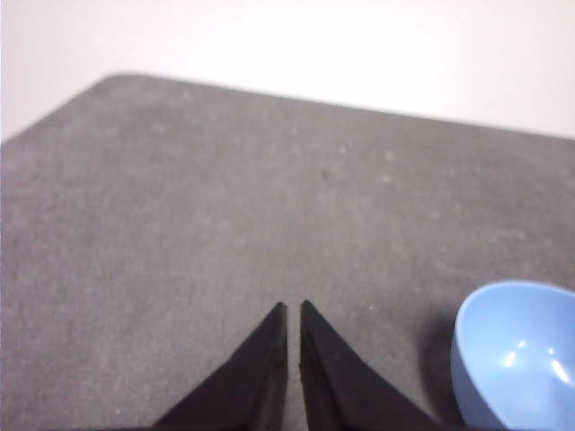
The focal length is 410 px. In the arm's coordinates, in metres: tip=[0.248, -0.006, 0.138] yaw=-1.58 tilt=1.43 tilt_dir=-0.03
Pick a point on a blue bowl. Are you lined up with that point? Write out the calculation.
Blue bowl: at (514, 337)
Going straight down, the gripper lands: below the image
Error right in the image ≈ 0.159 m
Error up in the image ≈ 0.105 m
Image right, in the arm's axes = (cos(yaw), sin(yaw)) = (cos(-1.58), sin(-1.58)) = (-0.009, -1.000)
Image up, in the arm's axes = (-sin(yaw), cos(yaw)) = (1.000, -0.009)
Move = error right × image right + error up × image up = 0.159 × (-0.009, -1.000) + 0.105 × (1.000, -0.009) = (0.104, -0.160) m
New position = tip + move = (0.248, -0.006) + (0.104, -0.160) = (0.352, -0.166) m
Distance to move = √(0.104² + (-0.160)²) = 0.191 m
Lined up (within 0.02 m)? 0.191 ≥ 0.02, so no
